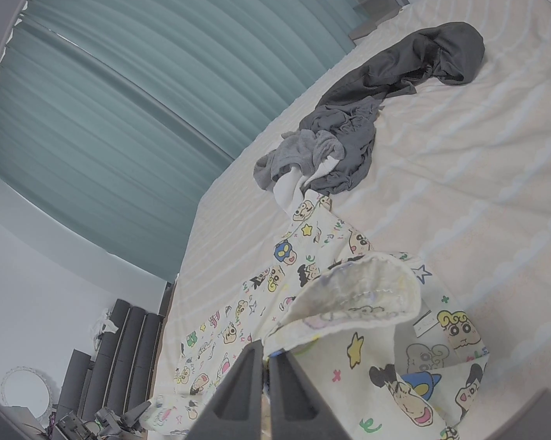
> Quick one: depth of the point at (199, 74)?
around 1126 millimeters
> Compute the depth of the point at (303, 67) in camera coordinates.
around 1216 millimeters
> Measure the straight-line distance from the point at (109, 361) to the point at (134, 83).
around 2213 millimeters
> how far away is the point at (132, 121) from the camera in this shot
around 1198 millimeters
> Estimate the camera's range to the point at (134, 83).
around 1051 millimeters
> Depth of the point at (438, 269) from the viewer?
around 187 millimeters
